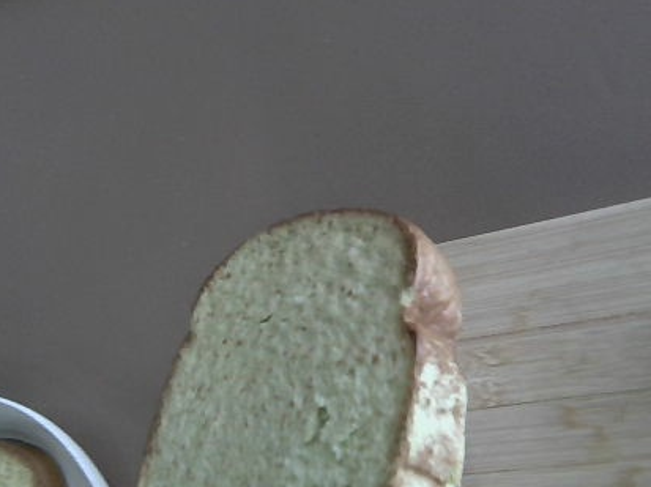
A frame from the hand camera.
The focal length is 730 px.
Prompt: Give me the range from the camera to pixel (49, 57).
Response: I'd say 36.9 centimeters.

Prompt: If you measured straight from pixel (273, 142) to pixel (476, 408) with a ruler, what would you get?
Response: The distance is about 14.5 centimeters.

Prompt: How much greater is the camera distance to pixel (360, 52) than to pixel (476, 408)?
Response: About 7.0 centimeters.

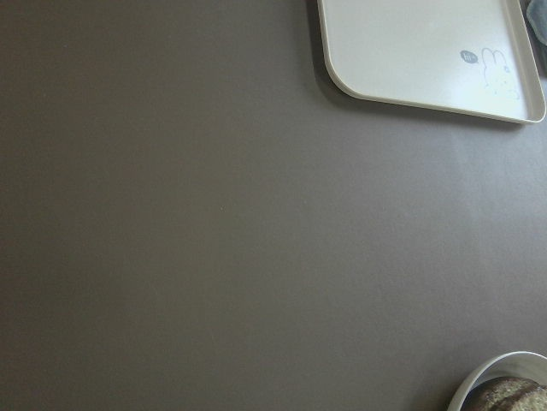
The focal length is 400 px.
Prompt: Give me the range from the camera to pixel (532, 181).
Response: I'd say 41.5 centimeters.

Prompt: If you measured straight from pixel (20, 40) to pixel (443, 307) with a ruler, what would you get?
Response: The distance is about 35.9 centimeters.

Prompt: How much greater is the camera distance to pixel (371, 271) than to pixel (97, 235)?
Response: About 7.1 centimeters.

